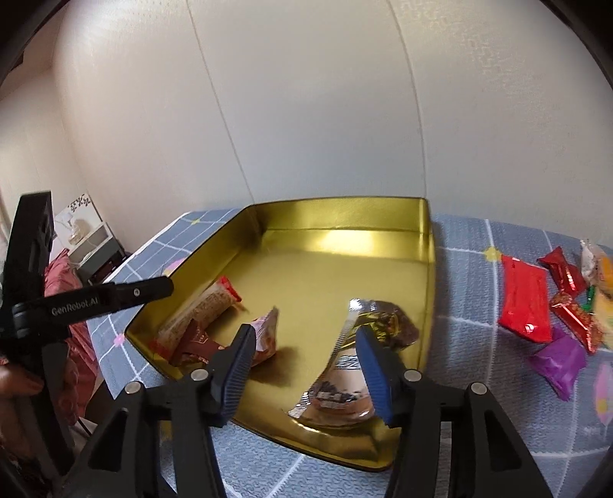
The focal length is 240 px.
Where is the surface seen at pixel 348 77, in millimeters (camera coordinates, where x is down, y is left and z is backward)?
(-295, -68, -270)

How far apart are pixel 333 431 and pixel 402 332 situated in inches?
3.37

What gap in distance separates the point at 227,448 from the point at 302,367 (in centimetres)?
9.6

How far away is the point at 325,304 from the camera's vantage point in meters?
0.235

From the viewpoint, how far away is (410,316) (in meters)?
0.195

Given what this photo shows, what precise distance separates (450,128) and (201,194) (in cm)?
66.7

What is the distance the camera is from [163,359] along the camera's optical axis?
0.668 feet

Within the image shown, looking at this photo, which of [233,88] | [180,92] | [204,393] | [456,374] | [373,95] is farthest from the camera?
[180,92]

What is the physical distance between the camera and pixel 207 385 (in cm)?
6.9

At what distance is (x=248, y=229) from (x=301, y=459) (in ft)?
1.106

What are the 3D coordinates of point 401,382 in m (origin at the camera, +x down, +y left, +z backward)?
(0.040, -0.034, -0.071)

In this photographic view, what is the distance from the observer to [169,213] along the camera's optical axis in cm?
85.6

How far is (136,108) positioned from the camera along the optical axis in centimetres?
52.4

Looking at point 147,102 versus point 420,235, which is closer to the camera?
point 420,235

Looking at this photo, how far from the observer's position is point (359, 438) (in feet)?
0.412

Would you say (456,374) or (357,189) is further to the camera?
(357,189)

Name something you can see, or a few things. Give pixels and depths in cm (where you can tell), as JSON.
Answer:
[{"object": "purple packet", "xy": [561, 364]}, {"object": "shiny gold tin", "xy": [345, 215], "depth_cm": 31.3}, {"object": "bright red packet", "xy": [525, 303]}]

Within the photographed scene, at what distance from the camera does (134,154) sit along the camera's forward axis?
71.8cm
